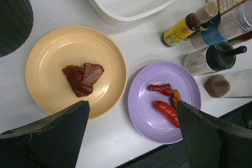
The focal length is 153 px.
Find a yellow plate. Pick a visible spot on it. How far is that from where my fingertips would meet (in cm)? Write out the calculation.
Where the fingertips would meet: at (131, 104), depth ≈ 14.9 cm
Yellow plate: at (53, 52), depth ≈ 31.7 cm
Forward = object depth − fingertip depth = 31.7 − 14.9 = 16.8 cm
Right of the fingertips ≈ -16.7 cm
Down from the fingertips ≈ -8.7 cm
Total distance = √(forward² + right² + down²) = √(16.8² + (-16.7)² + (-8.7)²) = 25.2 cm
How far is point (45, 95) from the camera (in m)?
0.304
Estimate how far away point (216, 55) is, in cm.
31.6
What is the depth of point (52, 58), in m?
0.316
